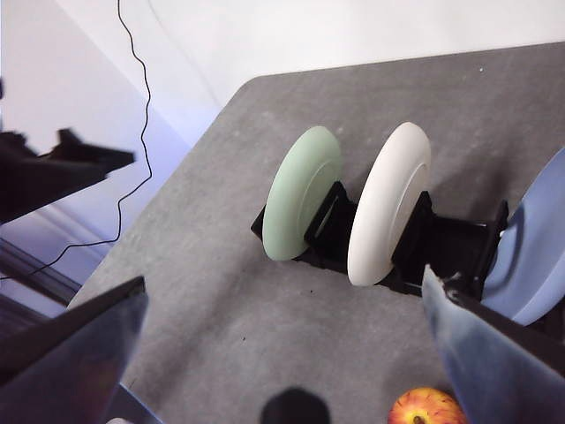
- To get the apple at <425, 405> to the plate at <399, 176>, which way does it have to go in the frame: down or up?
- Up.
- If I jog the gripper right, will it be heading toward the apple at <425, 405>? Return a boolean.
- True
- So in this frame, is the gripper off to the right or the left of the plate at <399, 176>?
- Left.
